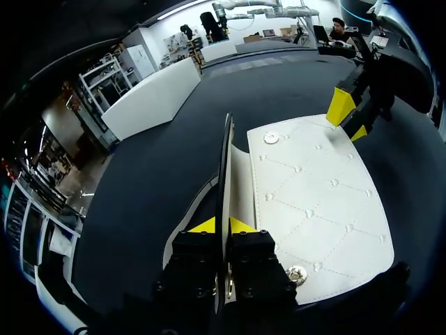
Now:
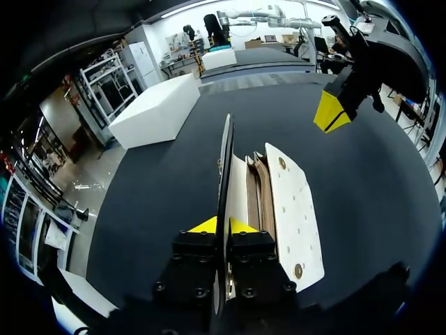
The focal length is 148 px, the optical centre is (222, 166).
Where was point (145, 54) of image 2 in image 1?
[144, 57]
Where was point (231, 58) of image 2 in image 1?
[230, 49]
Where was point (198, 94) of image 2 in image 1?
[198, 79]
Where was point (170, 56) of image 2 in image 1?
[169, 57]
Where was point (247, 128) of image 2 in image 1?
[254, 99]
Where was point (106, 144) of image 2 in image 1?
[110, 147]
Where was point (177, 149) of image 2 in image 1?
[174, 127]
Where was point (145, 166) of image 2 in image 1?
[139, 152]
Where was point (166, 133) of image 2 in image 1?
[163, 116]
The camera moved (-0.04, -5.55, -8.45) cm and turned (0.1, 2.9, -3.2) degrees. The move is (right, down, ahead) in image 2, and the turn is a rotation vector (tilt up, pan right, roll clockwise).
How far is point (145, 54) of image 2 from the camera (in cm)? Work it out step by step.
Match in image 1: (144, 57)
Lens distortion: too large to triangulate
Estimated depth ≈ 331.1 cm
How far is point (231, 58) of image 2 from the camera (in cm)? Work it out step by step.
Match in image 1: (230, 49)
Lens distortion: too large to triangulate
Estimated depth ≈ 122.0 cm
